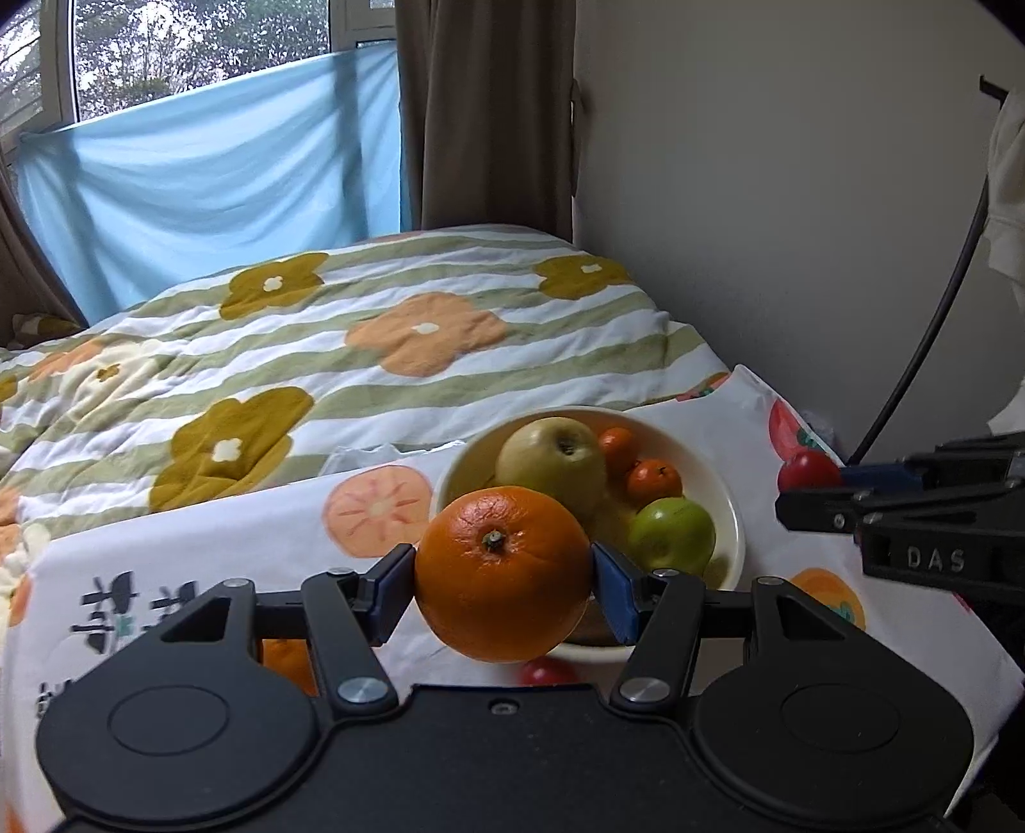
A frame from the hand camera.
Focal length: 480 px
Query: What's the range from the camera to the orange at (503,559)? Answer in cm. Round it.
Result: 12 centimeters.
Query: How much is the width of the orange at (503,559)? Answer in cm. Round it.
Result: 5 centimeters.
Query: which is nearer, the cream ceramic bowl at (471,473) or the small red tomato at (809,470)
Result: The small red tomato.
